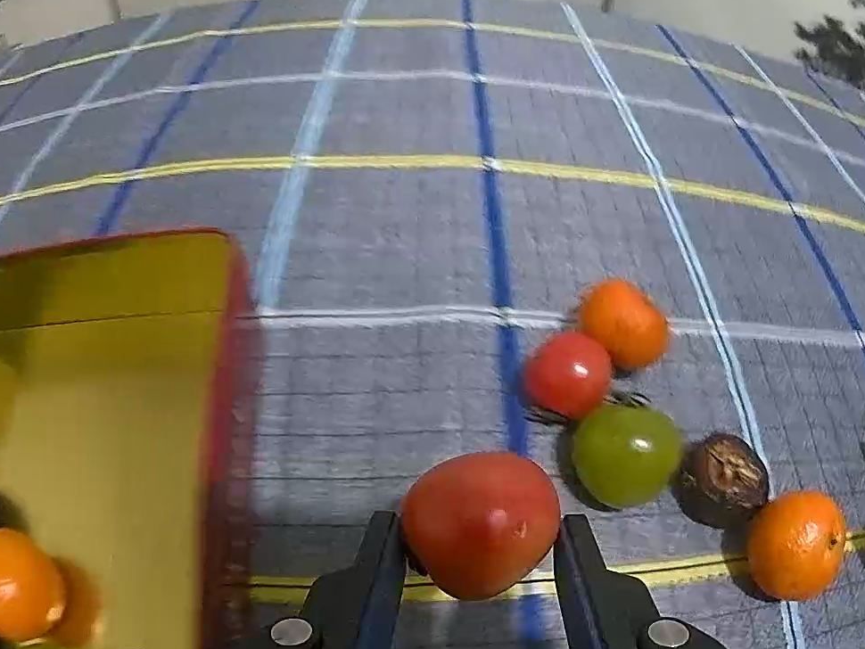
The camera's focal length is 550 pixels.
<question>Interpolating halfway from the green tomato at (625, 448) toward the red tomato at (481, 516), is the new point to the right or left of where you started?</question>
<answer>Left</answer>
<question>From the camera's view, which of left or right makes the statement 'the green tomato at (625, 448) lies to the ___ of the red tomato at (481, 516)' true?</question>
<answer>Right</answer>
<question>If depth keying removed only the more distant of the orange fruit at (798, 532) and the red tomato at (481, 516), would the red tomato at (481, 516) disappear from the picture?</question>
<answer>No</answer>
